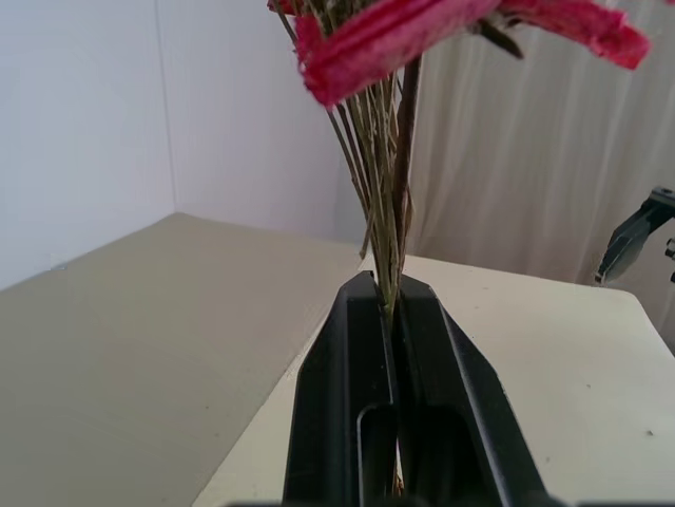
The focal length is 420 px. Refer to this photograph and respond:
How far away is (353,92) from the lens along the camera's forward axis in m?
0.065

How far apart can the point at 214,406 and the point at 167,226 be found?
491 mm

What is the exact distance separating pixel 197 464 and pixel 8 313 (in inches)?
13.48

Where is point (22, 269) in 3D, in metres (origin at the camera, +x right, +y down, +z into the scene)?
(-0.430, 0.020, 0.560)

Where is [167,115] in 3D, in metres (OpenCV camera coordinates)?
(-0.316, -0.259, 0.766)

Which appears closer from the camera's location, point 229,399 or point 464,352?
point 464,352

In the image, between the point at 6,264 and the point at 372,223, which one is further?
the point at 6,264

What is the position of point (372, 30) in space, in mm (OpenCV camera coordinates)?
(5, -34, 61)

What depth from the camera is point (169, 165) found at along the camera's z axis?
79.7cm

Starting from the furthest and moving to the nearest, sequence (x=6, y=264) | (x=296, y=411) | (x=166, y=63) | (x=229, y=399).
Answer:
(x=166, y=63), (x=6, y=264), (x=229, y=399), (x=296, y=411)

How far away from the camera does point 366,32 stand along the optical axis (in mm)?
62

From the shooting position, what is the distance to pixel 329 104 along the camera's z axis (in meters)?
0.065

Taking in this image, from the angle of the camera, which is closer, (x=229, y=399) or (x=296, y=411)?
(x=296, y=411)

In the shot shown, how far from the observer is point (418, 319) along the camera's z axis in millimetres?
73

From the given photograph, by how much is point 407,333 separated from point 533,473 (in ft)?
0.087

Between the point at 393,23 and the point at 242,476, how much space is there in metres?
0.324

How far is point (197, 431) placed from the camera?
340mm

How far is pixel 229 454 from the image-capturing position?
32.2 centimetres

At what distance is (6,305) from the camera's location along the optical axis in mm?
498

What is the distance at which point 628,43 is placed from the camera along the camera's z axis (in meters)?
0.062

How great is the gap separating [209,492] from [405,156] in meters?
0.305

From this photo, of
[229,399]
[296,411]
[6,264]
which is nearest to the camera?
[296,411]
